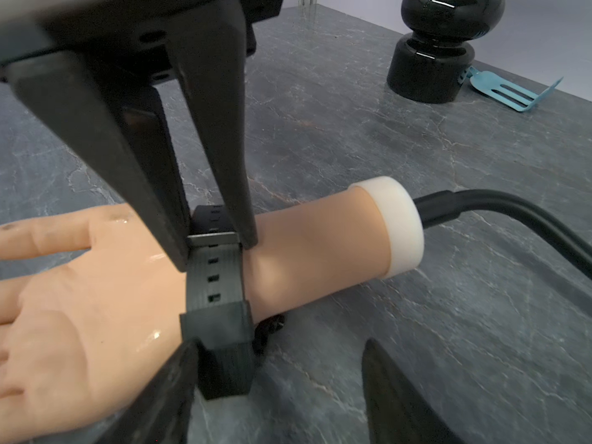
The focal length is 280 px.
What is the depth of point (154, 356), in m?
0.10
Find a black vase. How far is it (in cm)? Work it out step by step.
Position in the image: (453, 5)
Edge pixels: (401, 8), (485, 33)
Apparent span = sqrt((485 - 401)^2 + (33 - 8)^2) = 88 px
Physical span ≈ 9.1 cm
Depth = focal length * physical span / apparent span = 280 * 9.1 / 88 = 29.0 cm
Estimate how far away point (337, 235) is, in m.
0.12
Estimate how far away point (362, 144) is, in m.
0.28
